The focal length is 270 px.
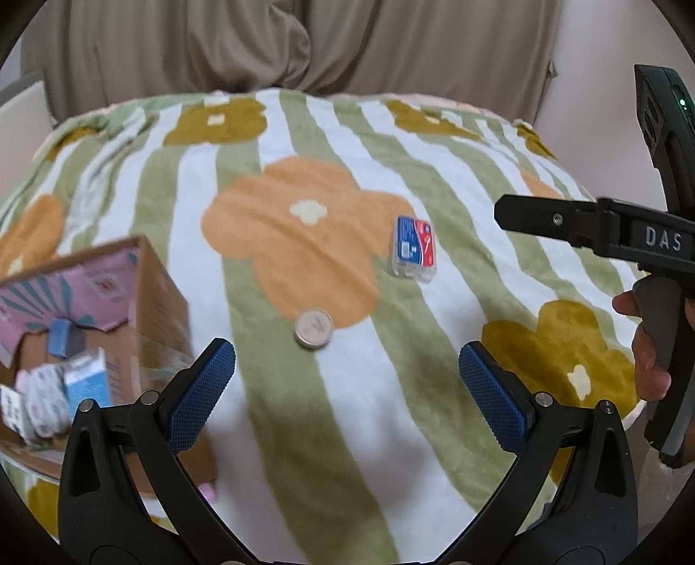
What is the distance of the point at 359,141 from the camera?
505mm

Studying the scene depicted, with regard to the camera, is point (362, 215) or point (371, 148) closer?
point (362, 215)

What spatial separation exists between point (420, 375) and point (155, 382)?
8.39 inches

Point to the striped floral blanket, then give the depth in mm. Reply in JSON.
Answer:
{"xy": [391, 435], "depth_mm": 185}

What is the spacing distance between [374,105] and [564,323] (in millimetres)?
689

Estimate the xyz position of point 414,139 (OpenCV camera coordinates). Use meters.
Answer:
(0.140, -0.262, 0.504)

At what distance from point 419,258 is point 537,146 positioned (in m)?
0.87

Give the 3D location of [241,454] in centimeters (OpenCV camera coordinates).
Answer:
(-8.4, 15.0, 16.0)

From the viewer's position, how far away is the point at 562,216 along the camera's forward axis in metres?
0.09

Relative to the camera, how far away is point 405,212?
34.6 cm

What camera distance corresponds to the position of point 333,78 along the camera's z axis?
2.410 ft

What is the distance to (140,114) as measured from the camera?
45.2 centimetres

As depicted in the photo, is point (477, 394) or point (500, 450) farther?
point (500, 450)

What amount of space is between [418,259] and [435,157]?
252 millimetres

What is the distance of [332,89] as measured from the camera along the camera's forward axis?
31.14 inches

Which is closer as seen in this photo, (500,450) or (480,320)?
(500,450)

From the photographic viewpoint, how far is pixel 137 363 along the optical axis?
10.1 cm

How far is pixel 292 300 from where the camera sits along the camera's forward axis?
0.842 ft
